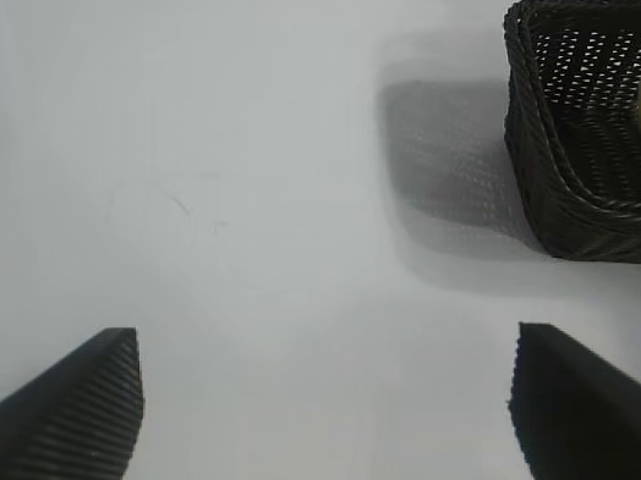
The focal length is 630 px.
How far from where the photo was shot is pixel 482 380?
1.245ft

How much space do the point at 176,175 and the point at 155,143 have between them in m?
0.037

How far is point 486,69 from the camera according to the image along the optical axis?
553 millimetres

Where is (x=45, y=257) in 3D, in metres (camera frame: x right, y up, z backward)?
(-0.175, -0.011, -0.409)

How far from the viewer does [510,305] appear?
0.411 metres

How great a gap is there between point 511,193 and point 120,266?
28.2cm

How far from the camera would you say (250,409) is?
35.9cm

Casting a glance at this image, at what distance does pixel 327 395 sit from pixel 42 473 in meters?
0.293

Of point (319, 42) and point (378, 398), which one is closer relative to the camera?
point (378, 398)

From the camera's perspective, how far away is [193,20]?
1.857ft

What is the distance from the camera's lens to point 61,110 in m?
0.489

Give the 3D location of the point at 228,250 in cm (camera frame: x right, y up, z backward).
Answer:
(-6.1, -0.7, -42.1)

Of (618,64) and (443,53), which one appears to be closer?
(618,64)

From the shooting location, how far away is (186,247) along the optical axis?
0.421 meters

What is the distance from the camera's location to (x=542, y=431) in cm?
11.2

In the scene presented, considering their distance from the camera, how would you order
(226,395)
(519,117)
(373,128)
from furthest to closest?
(373,128), (519,117), (226,395)

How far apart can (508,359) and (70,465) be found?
0.334 m

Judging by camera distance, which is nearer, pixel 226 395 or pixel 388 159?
pixel 226 395

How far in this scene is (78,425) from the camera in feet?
0.313

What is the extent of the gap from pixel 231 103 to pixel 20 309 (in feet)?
0.730

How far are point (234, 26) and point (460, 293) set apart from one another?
1.055 ft

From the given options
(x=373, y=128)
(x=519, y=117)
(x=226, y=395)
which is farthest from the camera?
(x=373, y=128)

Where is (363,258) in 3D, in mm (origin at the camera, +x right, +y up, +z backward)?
(29, -12, -426)
